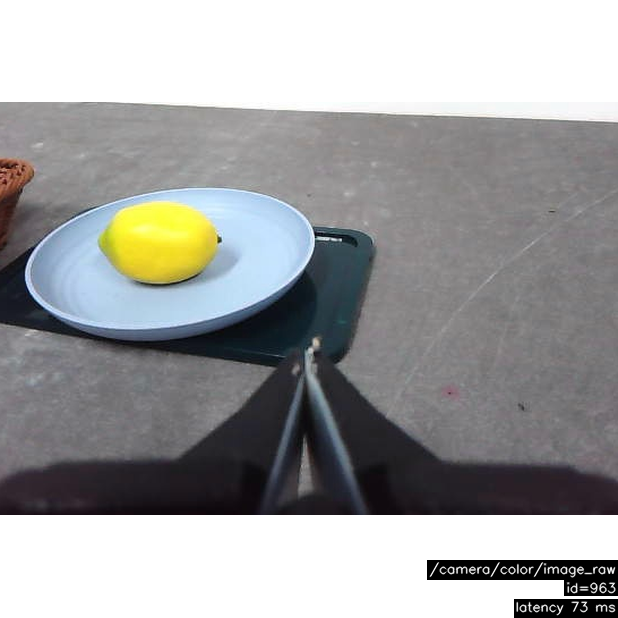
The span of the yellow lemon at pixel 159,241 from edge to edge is 7.9 cm.
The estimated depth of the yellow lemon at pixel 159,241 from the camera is 33.4 cm.
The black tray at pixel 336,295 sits 35.5 cm from the camera.
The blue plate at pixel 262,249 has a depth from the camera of 39.5 cm.
